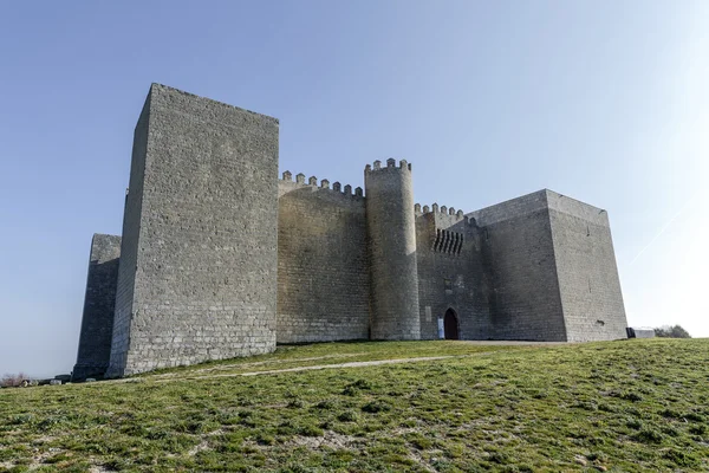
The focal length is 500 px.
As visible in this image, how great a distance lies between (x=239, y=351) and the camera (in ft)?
60.6

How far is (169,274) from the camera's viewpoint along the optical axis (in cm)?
1773

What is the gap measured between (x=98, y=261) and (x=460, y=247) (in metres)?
20.6

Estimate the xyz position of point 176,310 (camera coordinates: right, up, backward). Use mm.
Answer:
(-6304, -2618, -17547)

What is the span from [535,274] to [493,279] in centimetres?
293

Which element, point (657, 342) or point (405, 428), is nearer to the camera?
point (405, 428)

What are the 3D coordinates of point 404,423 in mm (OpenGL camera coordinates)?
(836, -3119, -8242)

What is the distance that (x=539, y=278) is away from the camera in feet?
97.9

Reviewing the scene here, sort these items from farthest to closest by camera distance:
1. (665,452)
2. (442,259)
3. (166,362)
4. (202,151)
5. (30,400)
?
(442,259) > (202,151) > (166,362) > (30,400) > (665,452)

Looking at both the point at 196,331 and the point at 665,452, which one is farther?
the point at 196,331

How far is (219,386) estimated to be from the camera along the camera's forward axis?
433 inches

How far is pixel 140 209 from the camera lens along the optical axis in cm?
1797

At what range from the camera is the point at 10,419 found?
7949 mm

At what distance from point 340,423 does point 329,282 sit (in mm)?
16568

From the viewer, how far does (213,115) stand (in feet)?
67.7

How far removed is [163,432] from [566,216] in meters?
29.7

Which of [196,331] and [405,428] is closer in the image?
[405,428]

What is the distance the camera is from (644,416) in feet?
31.0

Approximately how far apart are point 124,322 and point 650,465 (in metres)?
16.0

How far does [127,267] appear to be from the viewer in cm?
1870

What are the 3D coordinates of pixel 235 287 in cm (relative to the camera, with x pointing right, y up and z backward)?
(-458, -198, -1909)

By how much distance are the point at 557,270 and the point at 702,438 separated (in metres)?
21.5

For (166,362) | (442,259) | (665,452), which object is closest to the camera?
(665,452)
